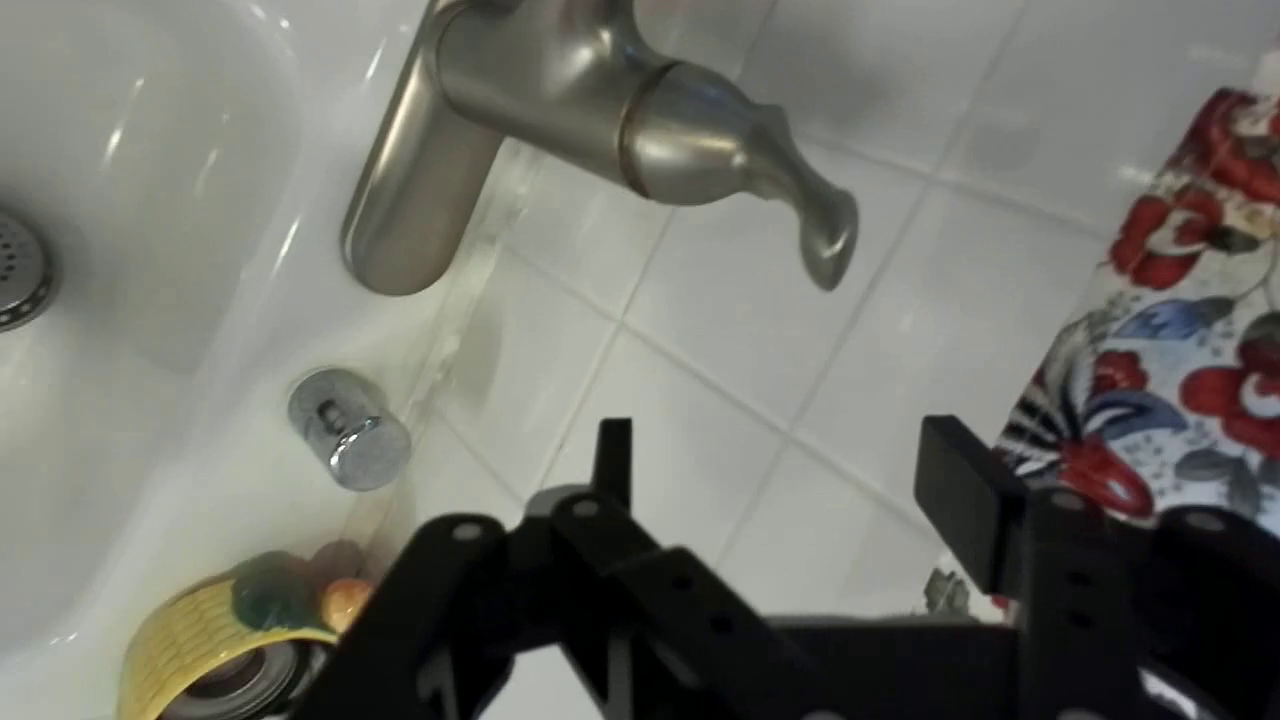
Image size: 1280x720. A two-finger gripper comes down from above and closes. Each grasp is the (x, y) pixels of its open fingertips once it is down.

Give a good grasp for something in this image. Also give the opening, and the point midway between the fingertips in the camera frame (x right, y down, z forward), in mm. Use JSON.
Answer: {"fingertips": [[294, 463], [403, 394]], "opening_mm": 63, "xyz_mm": [-152, 33, 380]}

